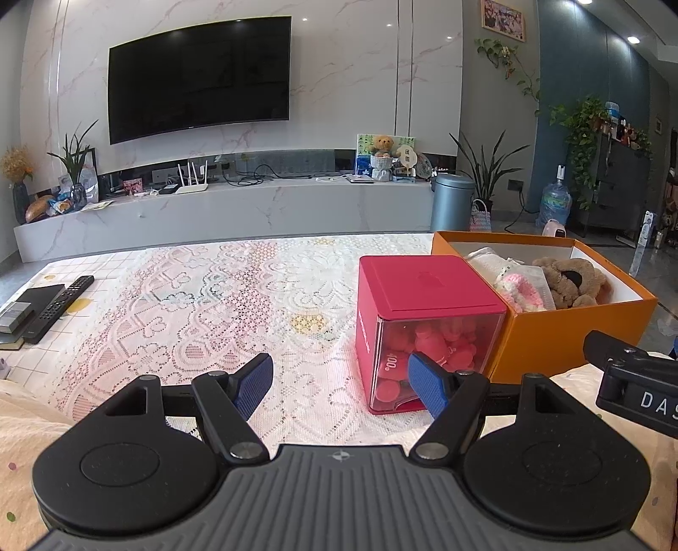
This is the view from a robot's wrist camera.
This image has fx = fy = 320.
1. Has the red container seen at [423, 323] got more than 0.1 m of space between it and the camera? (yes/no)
Yes.
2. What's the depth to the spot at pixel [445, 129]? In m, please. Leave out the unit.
1.90
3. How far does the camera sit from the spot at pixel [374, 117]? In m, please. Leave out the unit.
1.81
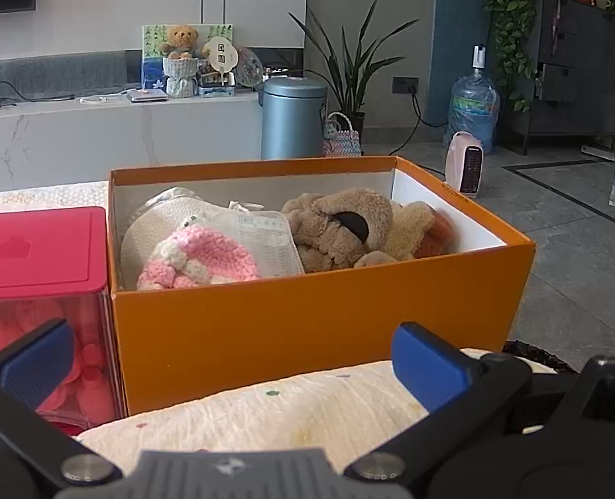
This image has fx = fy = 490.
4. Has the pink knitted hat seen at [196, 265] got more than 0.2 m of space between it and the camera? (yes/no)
Yes.
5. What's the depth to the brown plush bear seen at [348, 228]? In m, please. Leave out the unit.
0.38
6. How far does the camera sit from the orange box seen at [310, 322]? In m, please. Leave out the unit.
0.28
